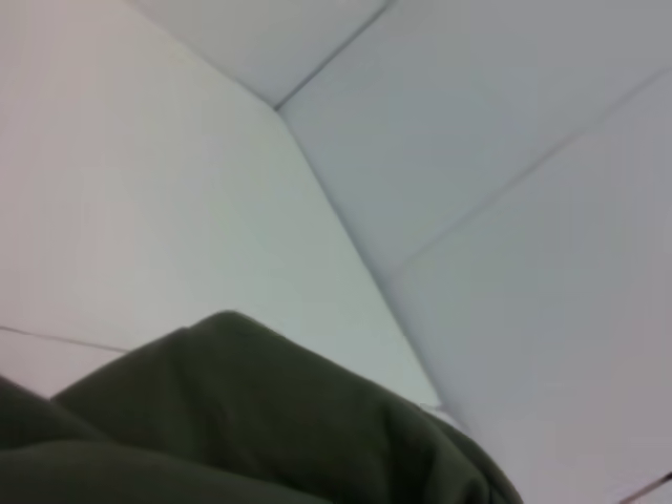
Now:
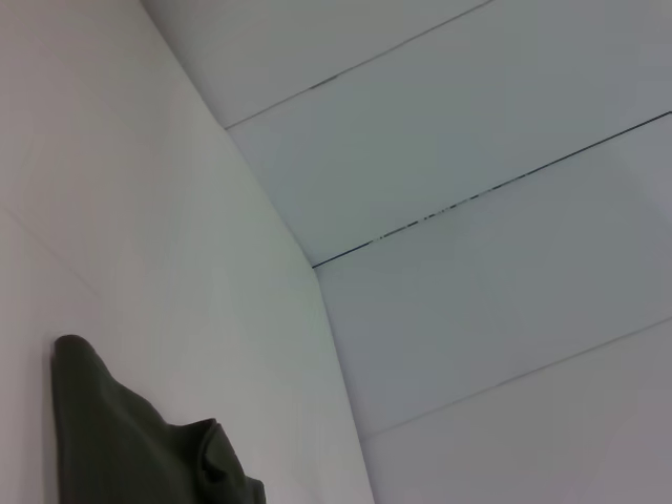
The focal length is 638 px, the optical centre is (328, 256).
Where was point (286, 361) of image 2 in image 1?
[241, 240]
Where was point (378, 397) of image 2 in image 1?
[385, 234]
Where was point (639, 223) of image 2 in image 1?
out of view
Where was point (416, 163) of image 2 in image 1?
out of view
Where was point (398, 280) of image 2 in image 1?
[373, 91]
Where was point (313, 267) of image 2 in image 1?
[275, 109]
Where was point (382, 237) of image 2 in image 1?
[341, 44]
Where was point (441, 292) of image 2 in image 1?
[425, 88]
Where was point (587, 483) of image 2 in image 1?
[648, 262]
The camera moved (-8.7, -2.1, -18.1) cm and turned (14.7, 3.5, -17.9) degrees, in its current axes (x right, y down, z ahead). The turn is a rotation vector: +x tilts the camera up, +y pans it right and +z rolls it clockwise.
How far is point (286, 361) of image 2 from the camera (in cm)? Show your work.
In image 1: (241, 240)
Lens distortion: small
Corrected for the turn = (241, 240) rotated by (-14.7, -3.5, 17.9) degrees = (183, 371)
Disparity in x = 183 - 286 = -103 px
Pixels from centre = 183 - 328 = -145 px
Depth = (focal length * move right - pixels from centre * move ahead) / disparity = (638 * (-8.7) - (-145) * (-18.1)) / (-103) = (-5550.6 - 2624.5) / (-103) = -8175.1 / (-103) = 79.4 cm
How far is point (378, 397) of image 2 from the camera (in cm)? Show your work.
In image 1: (385, 234)
Lens distortion: small
Corrected for the turn = (385, 234) rotated by (-14.7, -3.5, 17.9) degrees = (325, 410)
Disparity in x = 325 - 378 = -53 px
Pixels from centre = 325 - 328 = -3 px
Depth = (focal length * move right - pixels from centre * move ahead) / disparity = (638 * (-8.7) - (-3) * (-18.1)) / (-53) = (-5550.6 - 54.3) / (-53) = -5604.9 / (-53) = 105.8 cm
